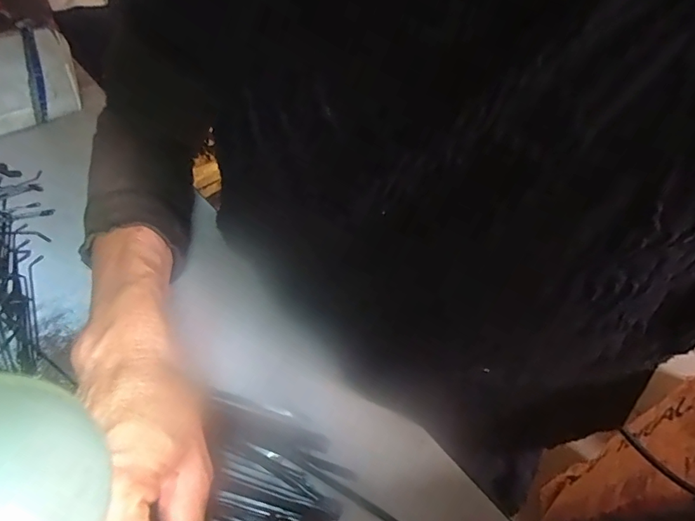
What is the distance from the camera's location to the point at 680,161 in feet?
0.449

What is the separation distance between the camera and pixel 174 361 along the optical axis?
0.685ft

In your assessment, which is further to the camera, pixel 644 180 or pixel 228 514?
pixel 228 514

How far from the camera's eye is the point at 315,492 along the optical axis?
0.769ft

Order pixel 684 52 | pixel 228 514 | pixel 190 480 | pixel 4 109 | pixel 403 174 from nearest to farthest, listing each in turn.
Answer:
1. pixel 684 52
2. pixel 403 174
3. pixel 190 480
4. pixel 228 514
5. pixel 4 109

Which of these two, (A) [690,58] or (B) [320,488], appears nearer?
(A) [690,58]

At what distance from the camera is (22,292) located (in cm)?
28.5

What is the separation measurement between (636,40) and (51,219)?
0.361 meters

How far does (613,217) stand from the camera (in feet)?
0.487

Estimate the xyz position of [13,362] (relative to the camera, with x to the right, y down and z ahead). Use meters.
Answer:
(-0.200, 0.061, 0.252)

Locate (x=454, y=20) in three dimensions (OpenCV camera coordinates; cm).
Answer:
(2.8, -6.6, 13.8)

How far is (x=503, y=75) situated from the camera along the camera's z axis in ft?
0.465

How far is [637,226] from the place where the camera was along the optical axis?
5.76 inches

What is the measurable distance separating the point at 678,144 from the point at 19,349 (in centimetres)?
32.1

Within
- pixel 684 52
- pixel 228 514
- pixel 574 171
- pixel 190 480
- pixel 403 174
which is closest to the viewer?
pixel 684 52

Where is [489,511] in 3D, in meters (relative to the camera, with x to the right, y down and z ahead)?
(0.069, 0.128, 0.244)

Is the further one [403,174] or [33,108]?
[33,108]

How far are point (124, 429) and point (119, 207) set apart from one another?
0.456ft

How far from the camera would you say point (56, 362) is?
0.257 m

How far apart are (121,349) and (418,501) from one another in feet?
0.574

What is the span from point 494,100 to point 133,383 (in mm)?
176

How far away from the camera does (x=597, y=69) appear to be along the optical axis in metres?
0.136

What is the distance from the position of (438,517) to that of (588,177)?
19.1 centimetres
